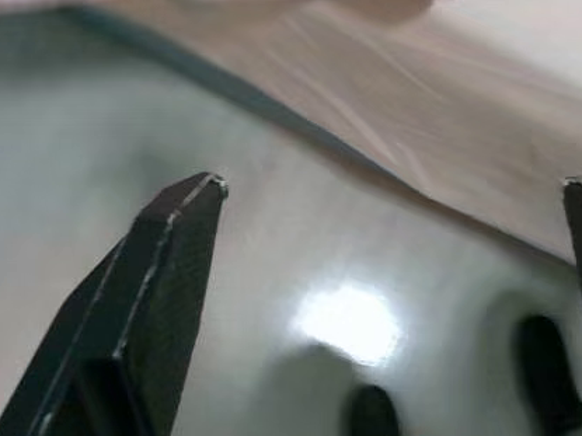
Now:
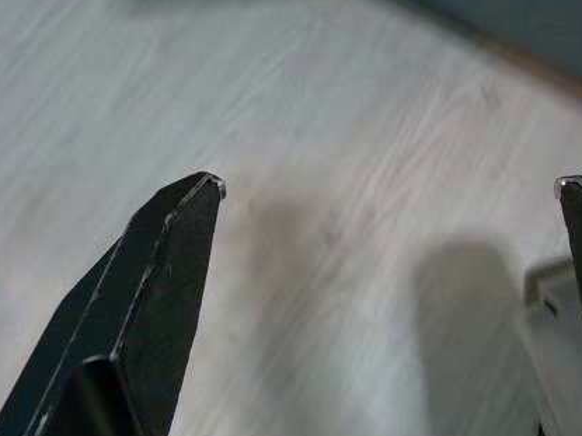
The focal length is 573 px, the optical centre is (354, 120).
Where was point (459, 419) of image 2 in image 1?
[239, 412]
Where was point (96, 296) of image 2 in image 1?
on the gripper
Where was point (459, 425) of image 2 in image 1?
[239, 417]
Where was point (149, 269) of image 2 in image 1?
on the gripper
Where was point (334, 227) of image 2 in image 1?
hidden
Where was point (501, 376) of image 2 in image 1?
[269, 375]
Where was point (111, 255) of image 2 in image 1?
on the gripper
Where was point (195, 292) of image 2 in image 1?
on the gripper
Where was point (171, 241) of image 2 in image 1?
on the gripper
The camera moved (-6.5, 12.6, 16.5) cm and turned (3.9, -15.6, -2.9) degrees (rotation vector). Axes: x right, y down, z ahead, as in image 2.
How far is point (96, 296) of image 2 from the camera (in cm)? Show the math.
Match in image 1: it moves with the camera, so can't triangulate
Depth ~ 7.2 cm
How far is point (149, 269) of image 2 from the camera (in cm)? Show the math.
Match in image 1: it moves with the camera, so can't triangulate
Depth ~ 7.6 cm
